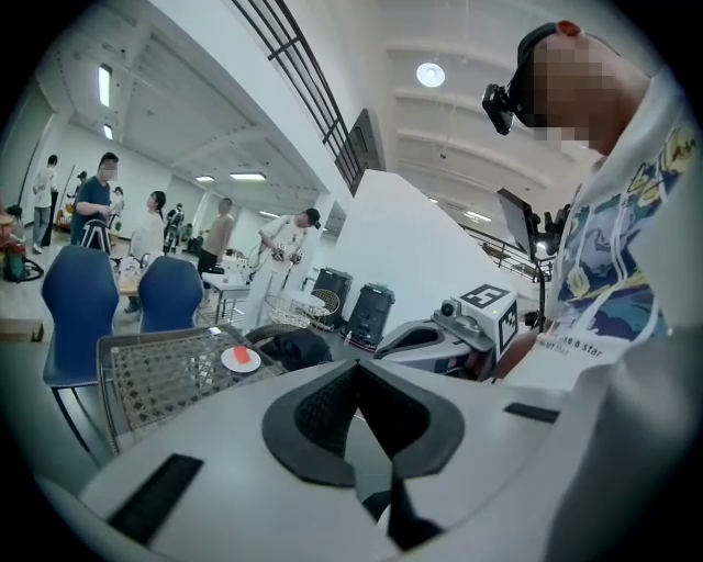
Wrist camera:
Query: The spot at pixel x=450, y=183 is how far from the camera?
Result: around 568.1 cm
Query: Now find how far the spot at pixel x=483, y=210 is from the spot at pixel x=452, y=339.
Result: around 874.7 cm
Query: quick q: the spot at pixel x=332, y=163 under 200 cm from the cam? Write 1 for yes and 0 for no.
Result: 0
